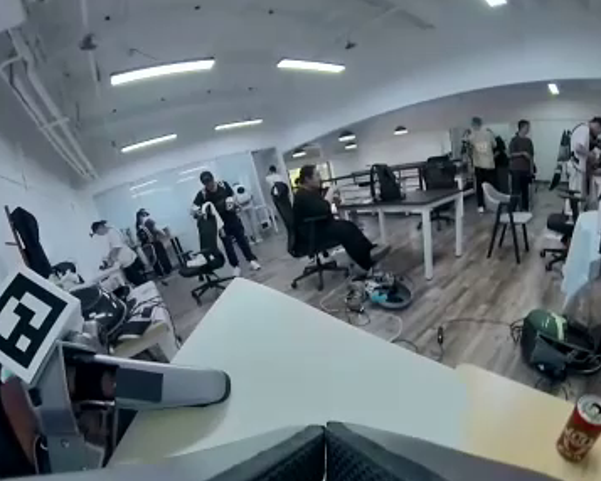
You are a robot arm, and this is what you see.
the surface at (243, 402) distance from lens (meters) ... 0.16
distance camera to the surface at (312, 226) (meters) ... 2.63
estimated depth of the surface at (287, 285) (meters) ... 3.01
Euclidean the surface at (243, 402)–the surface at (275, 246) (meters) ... 4.99
